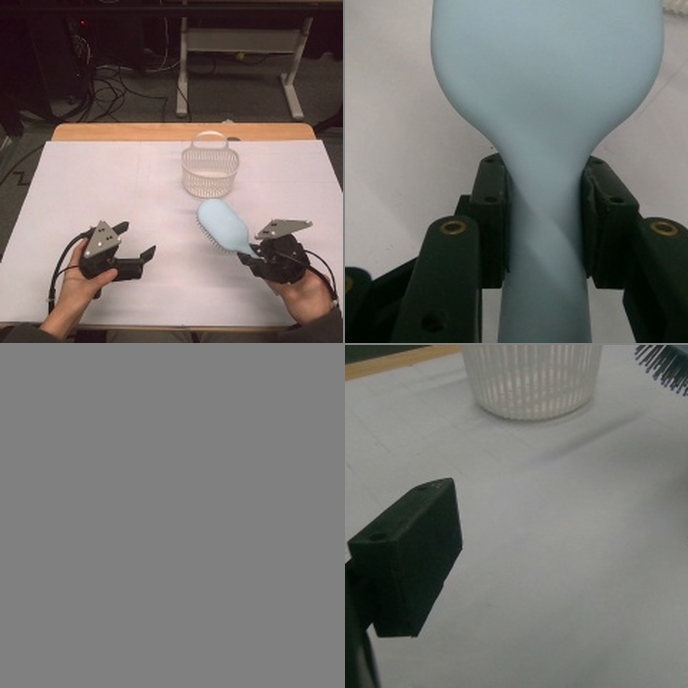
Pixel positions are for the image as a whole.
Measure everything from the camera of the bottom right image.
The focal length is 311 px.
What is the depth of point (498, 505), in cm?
21.4
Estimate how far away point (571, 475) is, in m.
0.240
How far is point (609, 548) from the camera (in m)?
0.193
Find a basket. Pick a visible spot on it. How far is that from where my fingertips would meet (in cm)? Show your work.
Where the fingertips would meet: pixel (576, 503), depth ≈ 10.8 cm
Basket: pixel (528, 378), depth ≈ 25.5 cm
Forward = object depth - fingertip depth = 25.5 - 10.8 = 14.7 cm
Right of the fingertips ≈ -3.3 cm
Down from the fingertips ≈ -10.9 cm
Straight-line distance = √(forward² + right² + down²) = √(14.7² + (-3.3)² + (-10.9)²) = 18.6 cm
